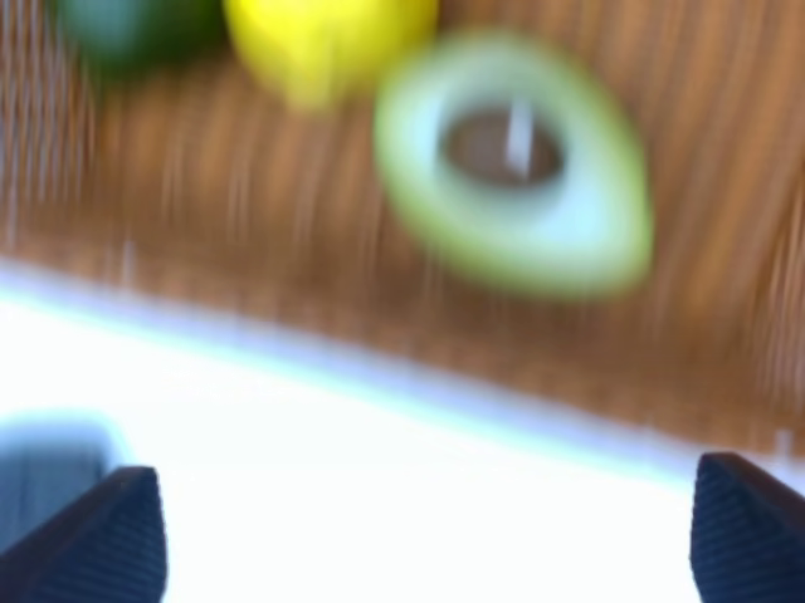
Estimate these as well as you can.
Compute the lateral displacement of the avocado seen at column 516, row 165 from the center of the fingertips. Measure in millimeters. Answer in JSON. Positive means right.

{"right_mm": 33}

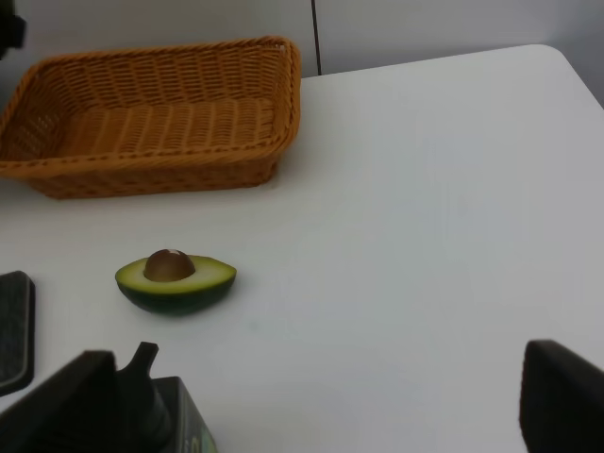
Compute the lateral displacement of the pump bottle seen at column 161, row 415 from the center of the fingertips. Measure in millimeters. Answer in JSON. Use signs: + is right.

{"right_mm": -72}

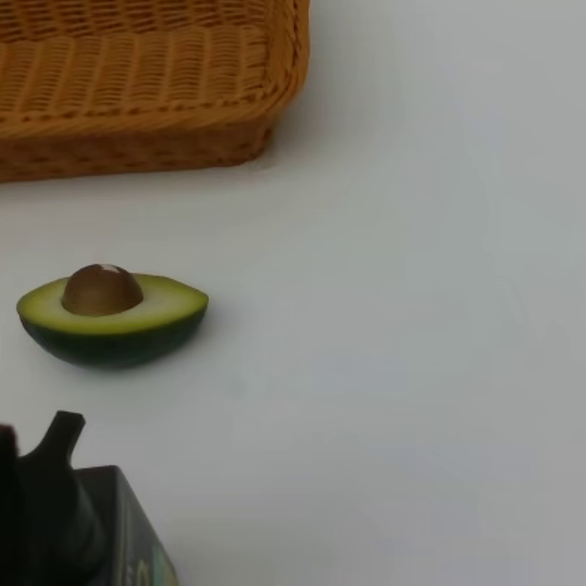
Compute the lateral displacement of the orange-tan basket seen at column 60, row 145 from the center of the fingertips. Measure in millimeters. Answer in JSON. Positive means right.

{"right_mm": -145}

